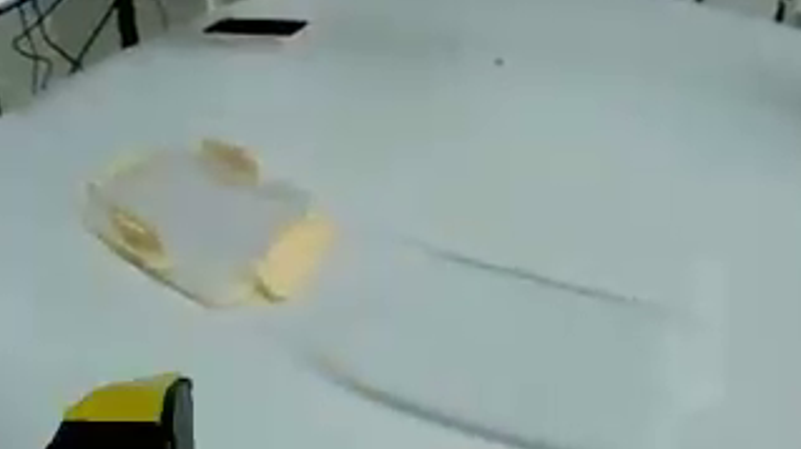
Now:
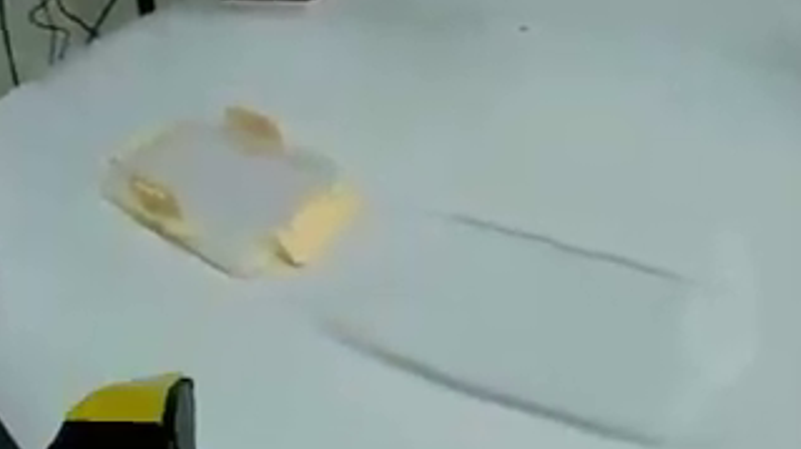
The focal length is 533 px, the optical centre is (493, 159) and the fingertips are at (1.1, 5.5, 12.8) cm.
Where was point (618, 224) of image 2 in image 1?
[593, 256]
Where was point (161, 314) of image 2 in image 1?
[141, 344]
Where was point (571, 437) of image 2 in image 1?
out of view
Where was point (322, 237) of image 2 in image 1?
[300, 269]
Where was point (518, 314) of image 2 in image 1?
[495, 346]
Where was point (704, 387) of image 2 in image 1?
[681, 413]
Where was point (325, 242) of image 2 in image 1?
[303, 275]
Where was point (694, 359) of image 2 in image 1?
[669, 387]
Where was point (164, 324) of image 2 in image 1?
[144, 353]
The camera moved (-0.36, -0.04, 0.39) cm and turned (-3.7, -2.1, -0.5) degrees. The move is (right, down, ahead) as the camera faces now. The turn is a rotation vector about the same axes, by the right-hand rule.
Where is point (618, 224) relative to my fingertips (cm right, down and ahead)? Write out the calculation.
Match in image 1: (593, 256)
Lens distortion: small
Corrected for the turn = (593, 256) rotated by (3.7, 2.1, 0.5) degrees = (612, 222)
Parallax in x = 612 − 618 = -6 px, too small to triangulate
Depth by eye ≈ 32.6 cm
Right of the camera ≈ 7.9 cm
Down from the camera ≈ 4.1 cm
Offset = (right, down, depth) − fingertips = (7.9, 4.1, 32.6) − (1.1, 5.5, 12.8) = (6.8, -1.4, 19.8) cm
Between the fingers? no
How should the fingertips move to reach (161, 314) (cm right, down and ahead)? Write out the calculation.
Match in image 1: (141, 344)
Lens distortion: too large to triangulate
Depth by eye ≈ 23.6 cm
Right of the camera ≈ -17.7 cm
Down from the camera ≈ 8.3 cm
Offset = (right, down, depth) − fingertips = (-17.7, 8.3, 23.6) − (1.1, 5.5, 12.8) = (-18.8, 2.8, 10.8) cm
Between the fingers? no
